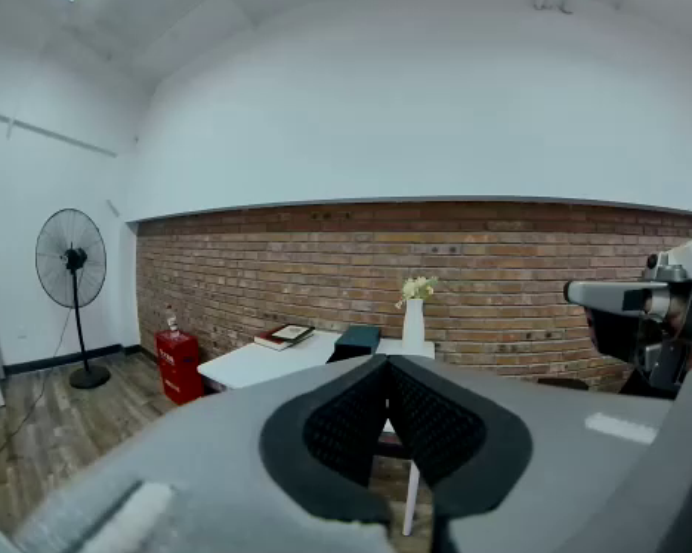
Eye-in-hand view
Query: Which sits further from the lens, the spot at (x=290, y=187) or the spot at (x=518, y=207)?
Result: The spot at (x=290, y=187).
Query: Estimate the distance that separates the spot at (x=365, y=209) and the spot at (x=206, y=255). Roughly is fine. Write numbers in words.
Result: One thousand two hundred forty-seven millimetres.
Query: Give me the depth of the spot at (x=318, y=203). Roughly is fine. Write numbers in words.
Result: One thousand one hundred one millimetres.
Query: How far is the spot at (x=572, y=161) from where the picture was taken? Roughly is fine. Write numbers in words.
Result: Five hundred seventy-nine millimetres.
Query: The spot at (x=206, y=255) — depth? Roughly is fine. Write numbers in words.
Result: One thousand five hundred sixty-three millimetres.
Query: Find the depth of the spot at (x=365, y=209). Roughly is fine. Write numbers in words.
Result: One thousand one hundred two millimetres.
